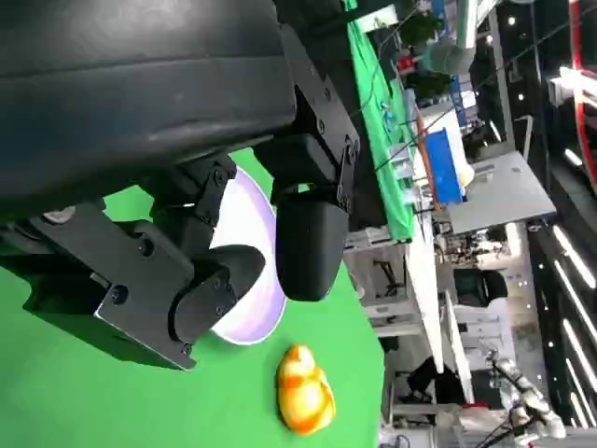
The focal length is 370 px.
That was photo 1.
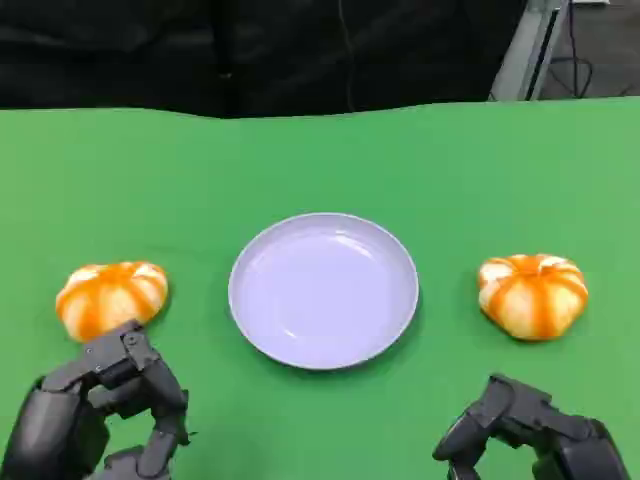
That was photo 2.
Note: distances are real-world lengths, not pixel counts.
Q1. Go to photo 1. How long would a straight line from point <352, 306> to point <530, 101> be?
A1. 4.90 metres

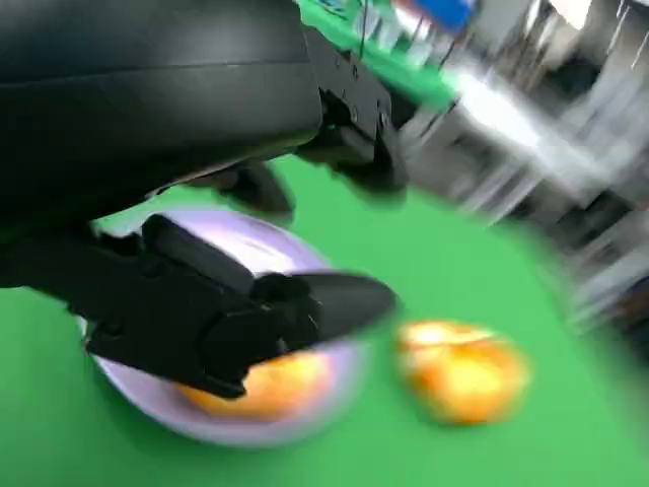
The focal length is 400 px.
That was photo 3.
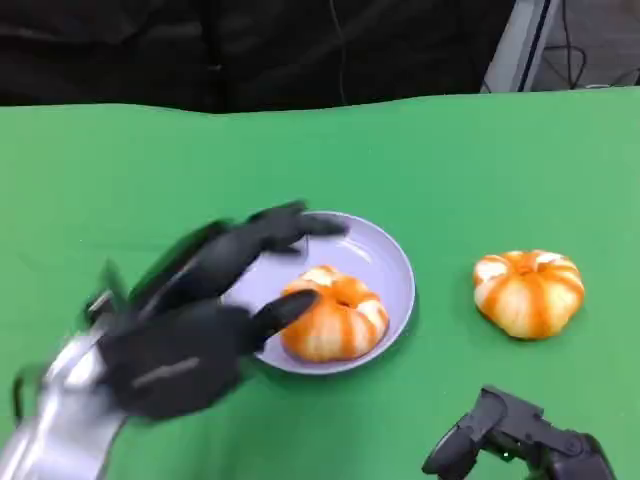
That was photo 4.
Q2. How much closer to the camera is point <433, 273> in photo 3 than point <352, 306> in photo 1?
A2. 0.26 metres

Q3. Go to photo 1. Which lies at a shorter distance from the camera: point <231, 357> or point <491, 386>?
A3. Point <231, 357>

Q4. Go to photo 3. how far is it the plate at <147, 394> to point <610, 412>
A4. 0.49 metres

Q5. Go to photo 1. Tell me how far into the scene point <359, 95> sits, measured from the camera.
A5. 0.96 metres

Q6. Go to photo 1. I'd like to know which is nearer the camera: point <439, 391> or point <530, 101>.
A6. Point <439, 391>

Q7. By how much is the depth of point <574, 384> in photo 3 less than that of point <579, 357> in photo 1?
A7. 3.78 metres

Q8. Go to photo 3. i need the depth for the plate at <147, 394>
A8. 0.22 metres

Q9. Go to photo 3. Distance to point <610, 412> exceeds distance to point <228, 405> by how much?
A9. 0.20 metres

